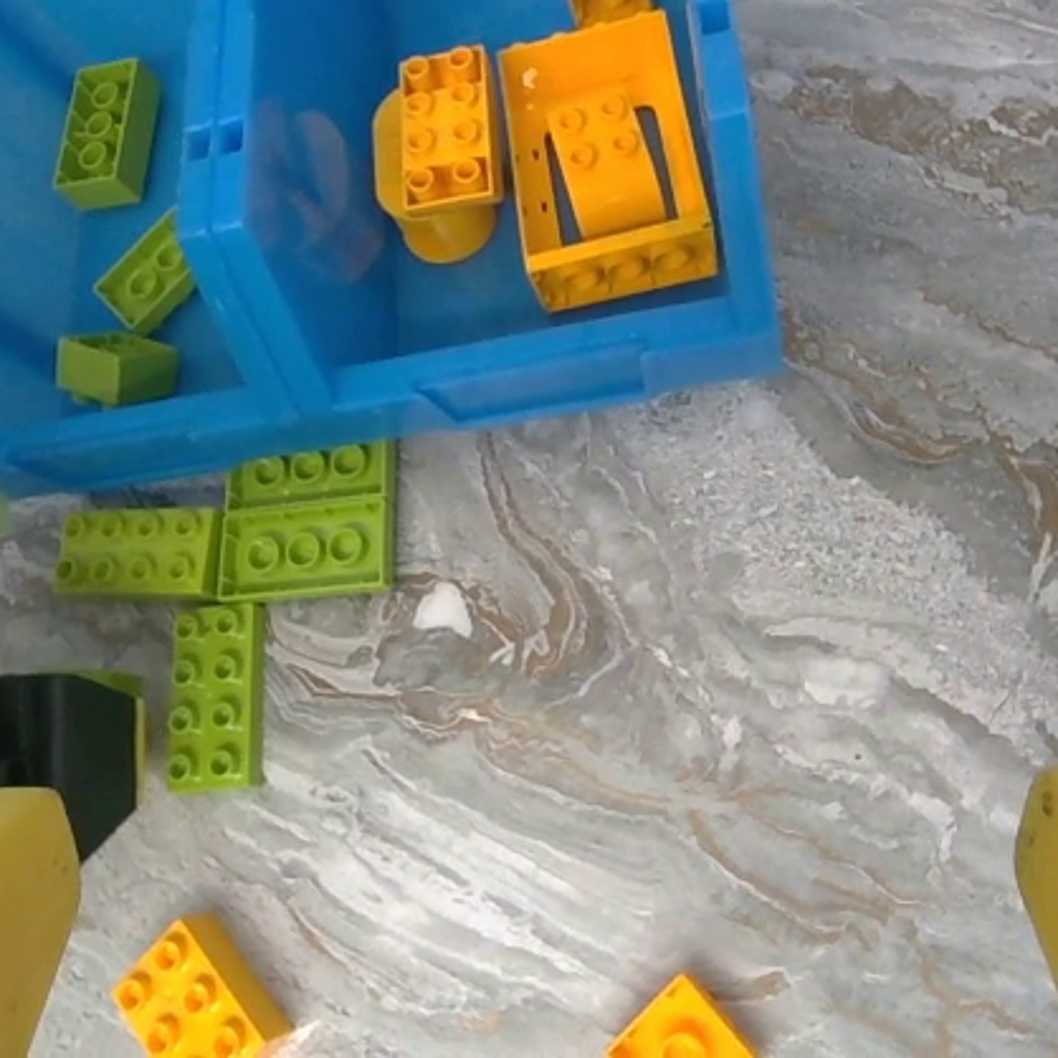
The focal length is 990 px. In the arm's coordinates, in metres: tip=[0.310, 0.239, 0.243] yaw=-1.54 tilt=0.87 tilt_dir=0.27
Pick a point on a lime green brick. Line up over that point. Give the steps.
Lime green brick: at (122, 553)
Spot straight below the gripper: (754, 846)
Offset right in the image ≈ -0.216 m
Offset up in the image ≈ 0.105 m
Image right, in the arm's axes = (cos(yaw), sin(yaw)) = (cos(-1.54), sin(-1.54)) = (0.031, -1.000)
Image up, in the arm's axes = (-sin(yaw), cos(yaw)) = (1.000, 0.031)
Move = offset right × image right + offset up × image up = -0.216 × (0.031, -1.000) + 0.105 × (1.000, 0.031) = (0.098, 0.219) m
New position = tip + move = (0.310, 0.239) + (0.098, 0.219) = (0.408, 0.458) m
Length of the move = √(0.098² + 0.219²) = 0.240 m
Lined up already (within 0.02 m)? 0.240 ≥ 0.02, so no
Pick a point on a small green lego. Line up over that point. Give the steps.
Small green lego: at (102, 170)
Spot straight below the gripper: (754, 846)
Offset right in the image ≈ -0.246 m
Offset up in the image ≈ 0.277 m
Image right, in the arm's axes = (cos(yaw), sin(yaw)) = (cos(-1.54), sin(-1.54)) = (0.031, -1.000)
Image up, in the arm's axes = (-sin(yaw), cos(yaw)) = (1.000, 0.031)
Move = offset right × image right + offset up × image up = -0.246 × (0.031, -1.000) + 0.277 × (1.000, 0.031) = (0.269, 0.255) m
New position = tip + move = (0.310, 0.239) + (0.269, 0.255) = (0.579, 0.494) m
Length of the move = √(0.269² + 0.255²) = 0.371 m
Lined up already (within 0.02 m)? 0.371 ≥ 0.02, so no
